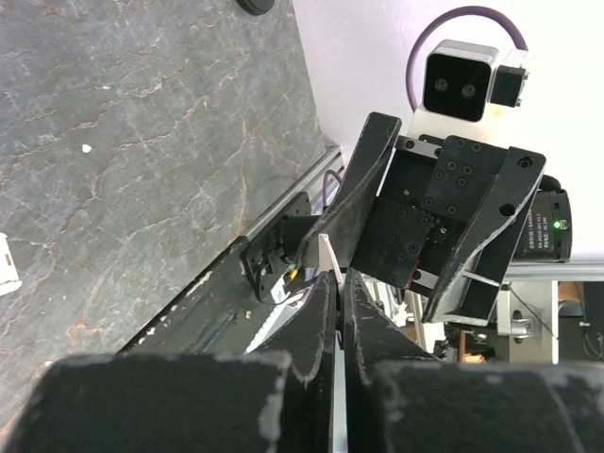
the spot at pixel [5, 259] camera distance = 25.2 centimeters.
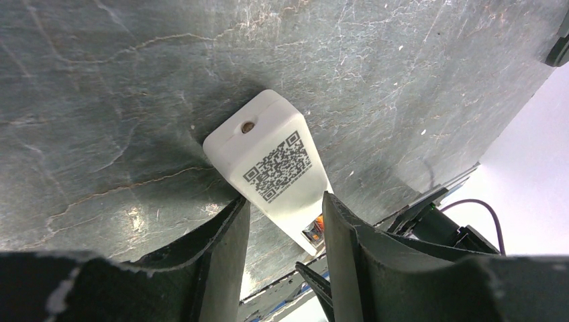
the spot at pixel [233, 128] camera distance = 10.3 centimeters.
